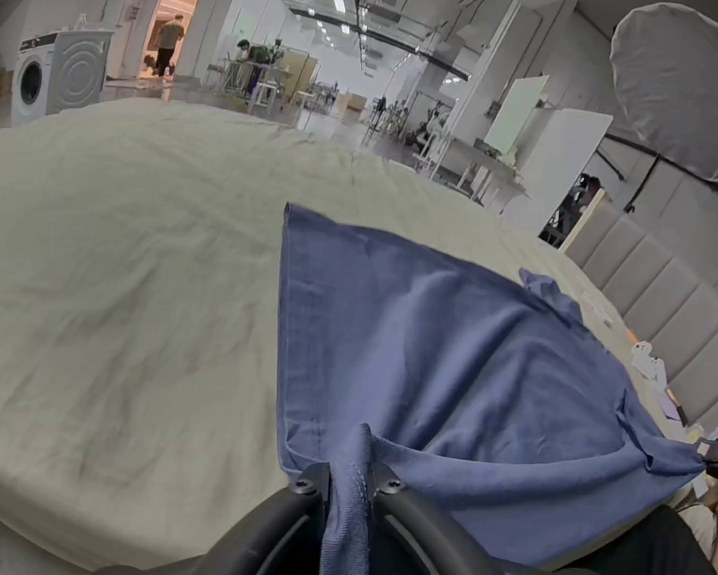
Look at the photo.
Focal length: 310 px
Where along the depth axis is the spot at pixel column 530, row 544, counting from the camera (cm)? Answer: 12.9 cm, roughly.
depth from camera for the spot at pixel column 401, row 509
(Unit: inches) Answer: Somewhere near 2.7 in.
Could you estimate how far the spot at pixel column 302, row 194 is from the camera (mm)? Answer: Roughly 449 mm from the viewpoint.
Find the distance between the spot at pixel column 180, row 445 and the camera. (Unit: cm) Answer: About 12.1 cm.
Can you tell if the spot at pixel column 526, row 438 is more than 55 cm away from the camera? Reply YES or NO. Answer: NO
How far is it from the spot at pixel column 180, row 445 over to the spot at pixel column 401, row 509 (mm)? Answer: Somewhere around 114 mm.
